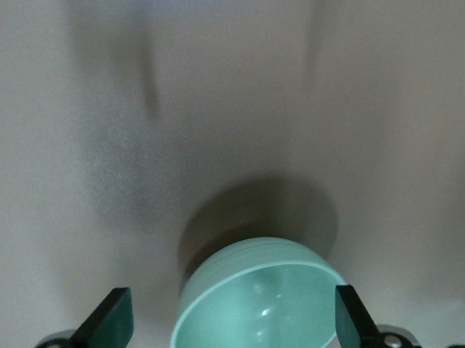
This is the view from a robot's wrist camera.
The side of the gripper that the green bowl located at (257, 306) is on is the right.
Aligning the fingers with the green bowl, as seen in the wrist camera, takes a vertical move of 7 cm down.
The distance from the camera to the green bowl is 29 cm.
